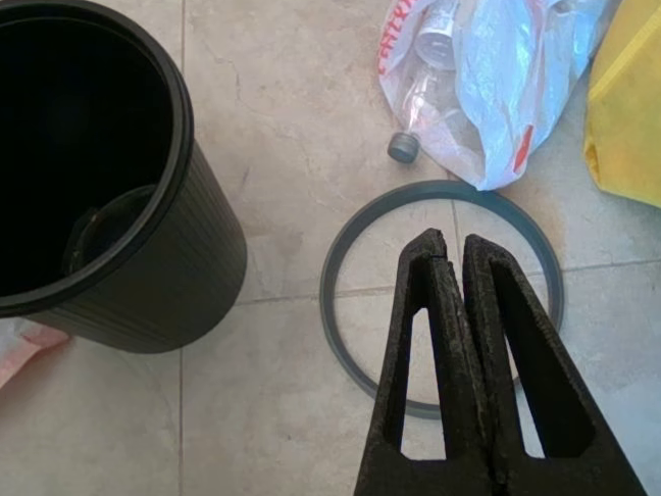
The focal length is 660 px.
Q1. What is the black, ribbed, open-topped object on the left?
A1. a trash bin

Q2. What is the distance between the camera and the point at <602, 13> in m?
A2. 0.614 m

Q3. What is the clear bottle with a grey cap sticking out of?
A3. a white plastic bag

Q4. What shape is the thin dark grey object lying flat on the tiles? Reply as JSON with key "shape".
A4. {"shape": "ring"}

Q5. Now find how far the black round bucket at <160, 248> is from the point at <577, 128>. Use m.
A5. 0.480 m

